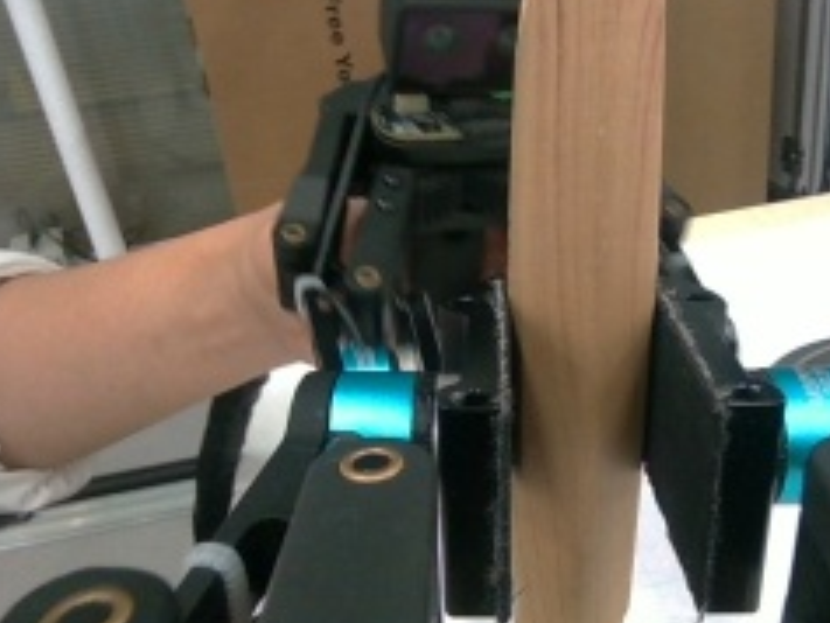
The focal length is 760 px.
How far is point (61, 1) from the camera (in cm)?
211.5
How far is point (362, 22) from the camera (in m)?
1.716
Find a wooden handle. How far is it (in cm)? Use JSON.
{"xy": [586, 106], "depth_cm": 8.3}
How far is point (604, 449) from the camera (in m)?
0.096
